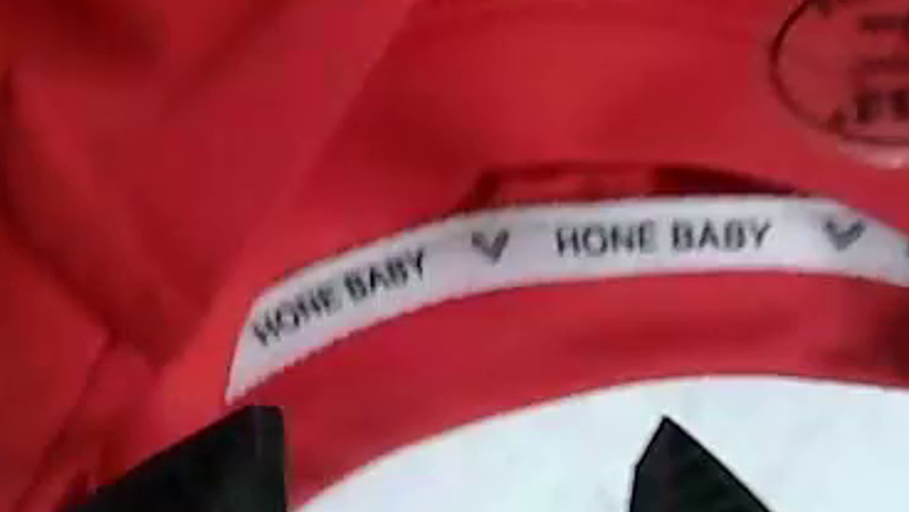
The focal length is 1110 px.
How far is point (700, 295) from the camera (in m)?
0.16
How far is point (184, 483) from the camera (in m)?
0.12
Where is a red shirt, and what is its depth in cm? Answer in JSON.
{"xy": [107, 13], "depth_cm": 14.2}
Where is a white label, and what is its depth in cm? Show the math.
Pixel: (695, 236)
Edges: (244, 322), (890, 228)
Span in pixels = sqrt((890 - 244)^2 + (322 - 228)^2) = 653 px
True span ≈ 9.2 cm
Distance from the camera = focal length * true span / span in pixels = 1110 * 9.2 / 653 = 15.6 cm
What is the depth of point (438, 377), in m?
0.16
